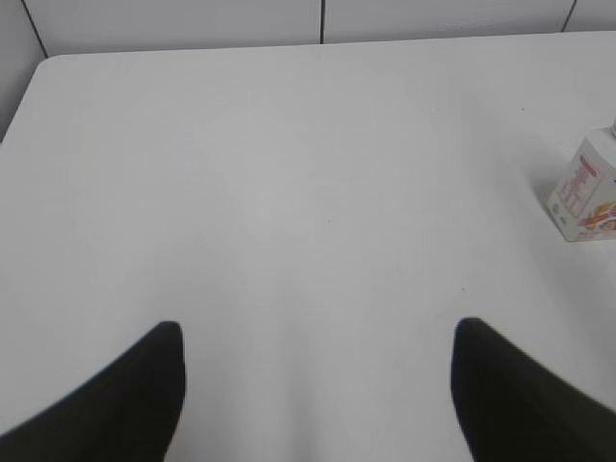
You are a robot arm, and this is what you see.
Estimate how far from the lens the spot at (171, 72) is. 65.0 cm
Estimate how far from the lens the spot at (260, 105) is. 60.0 cm
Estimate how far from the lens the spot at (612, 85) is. 63.8 cm
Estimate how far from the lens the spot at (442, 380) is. 36.2 cm
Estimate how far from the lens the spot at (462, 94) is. 62.0 cm
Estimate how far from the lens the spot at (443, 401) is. 35.2 cm
